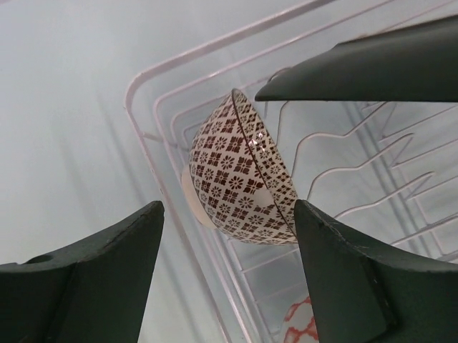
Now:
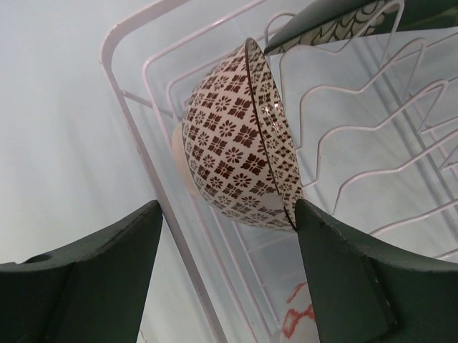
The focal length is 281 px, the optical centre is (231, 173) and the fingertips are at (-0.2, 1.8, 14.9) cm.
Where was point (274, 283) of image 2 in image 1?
[265, 299]
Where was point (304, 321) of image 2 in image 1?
[304, 338]
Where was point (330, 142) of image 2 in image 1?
[320, 181]
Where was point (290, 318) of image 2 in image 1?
[291, 335]
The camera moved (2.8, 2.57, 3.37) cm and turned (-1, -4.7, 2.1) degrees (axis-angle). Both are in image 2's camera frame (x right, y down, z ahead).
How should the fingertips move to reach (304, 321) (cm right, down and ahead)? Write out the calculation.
Match in image 1: (304, 338)
Lens distortion: small
With the camera's turn undone = (304, 338) rotated by (1, 4.7, -2.1) degrees = (334, 332)
Parallax in x = 334 − 304 = 30 px
Pixels from centre = 334 − 231 = 103 px
Depth = (focal length × move right − pixels from centre × move ahead) / parallax = (281 × 2.8 − 103 × 3.37) / 30 = (786.8 − 347.11) / 30 = 439.69 / 30 = 14.7 cm
Right of the camera = (x − centre x) × depth / focal length = (304 − 231) × 14.7 / 281 = 3.8 cm
Down from the camera = (y − centre y) × depth / focal length = (321 − 173) × 14.7 / 281 = 7.7 cm
From the fingertips = (right, down, depth) − fingertips = (3.8, 7.7, 14.7) − (-0.2, 1.8, 14.9) = (4.0, 5.9, -0.2) cm
Between the fingers? no
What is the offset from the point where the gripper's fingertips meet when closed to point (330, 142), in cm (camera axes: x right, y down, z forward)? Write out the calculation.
Match in image 1: (320, 181)
Lens distortion: small
With the camera's turn undone = (320, 181) rotated by (1, 4.7, -2.1) degrees = (346, 172)
Parallax in y = 172 − 142 = 30 px
Pixels from centre = 172 − 173 = -1 px
Depth = (focal length × move down − pixels from centre × move ahead) / parallax = (281 × 2.57 − (-1) × 3.37) / 30 = (722.17 − (-3.37)) / 30 = 725.54 / 30 = 24.2 cm
Right of the camera = (x − centre x) × depth / focal length = (330 − 231) × 24.2 / 281 = 8.5 cm
Down from the camera = (y − centre y) × depth / focal length = (142 − 173) × 24.2 / 281 = -2.7 cm
From the fingertips = (right, down, depth) − fingertips = (8.5, -2.7, 24.2) − (-0.2, 1.8, 14.9) = (8.7, -4.5, 9.3) cm
Between the fingers? no
